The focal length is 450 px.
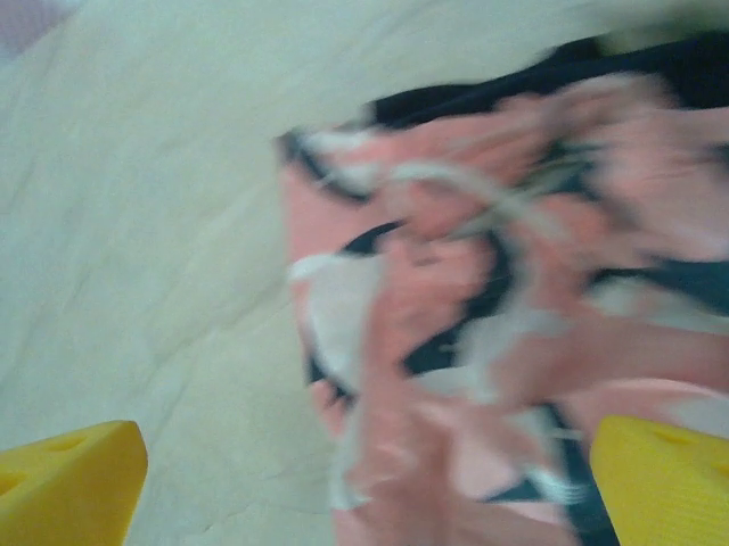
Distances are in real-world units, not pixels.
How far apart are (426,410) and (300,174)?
129 millimetres

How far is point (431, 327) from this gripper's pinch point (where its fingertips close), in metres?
0.098

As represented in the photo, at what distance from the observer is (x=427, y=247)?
0.607 ft

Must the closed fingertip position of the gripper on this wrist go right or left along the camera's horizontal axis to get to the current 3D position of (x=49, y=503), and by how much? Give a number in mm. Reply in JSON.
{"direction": "left", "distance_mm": 48}

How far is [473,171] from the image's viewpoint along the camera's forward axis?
0.189 metres

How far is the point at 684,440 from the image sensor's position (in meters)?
0.077

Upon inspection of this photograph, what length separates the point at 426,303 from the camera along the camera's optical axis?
187mm

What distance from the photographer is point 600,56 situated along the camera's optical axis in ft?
0.728

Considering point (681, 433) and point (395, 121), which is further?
point (395, 121)

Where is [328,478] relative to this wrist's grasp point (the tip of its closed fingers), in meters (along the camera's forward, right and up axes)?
(0.184, -0.020, -0.091)

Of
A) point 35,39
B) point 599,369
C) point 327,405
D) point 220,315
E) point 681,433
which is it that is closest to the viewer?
point 681,433

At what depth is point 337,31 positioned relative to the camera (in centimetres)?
30.5

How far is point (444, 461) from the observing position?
18.6 cm

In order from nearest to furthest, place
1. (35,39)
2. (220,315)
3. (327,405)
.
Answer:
(327,405) → (220,315) → (35,39)

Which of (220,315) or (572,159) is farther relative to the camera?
(220,315)

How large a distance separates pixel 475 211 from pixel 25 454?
166mm

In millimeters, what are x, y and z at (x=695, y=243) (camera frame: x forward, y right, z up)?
(148, 113, 10)

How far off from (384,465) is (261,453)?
139mm

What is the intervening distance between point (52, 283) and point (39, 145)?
13.7cm

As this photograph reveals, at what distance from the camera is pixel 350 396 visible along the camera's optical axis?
0.717 feet

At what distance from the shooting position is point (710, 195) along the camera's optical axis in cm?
14.8

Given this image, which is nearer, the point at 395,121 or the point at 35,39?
the point at 395,121

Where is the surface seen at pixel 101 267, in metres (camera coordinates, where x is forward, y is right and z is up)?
(0.370, -0.214, 0.006)

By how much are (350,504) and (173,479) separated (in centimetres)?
19.3

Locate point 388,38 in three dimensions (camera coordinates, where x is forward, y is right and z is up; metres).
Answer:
(0.289, 0.019, 0.154)

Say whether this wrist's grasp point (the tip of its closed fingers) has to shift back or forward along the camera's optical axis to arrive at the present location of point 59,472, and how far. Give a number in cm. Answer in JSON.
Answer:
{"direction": "back", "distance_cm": 2.3}

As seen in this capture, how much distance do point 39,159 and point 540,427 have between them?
47.5 cm
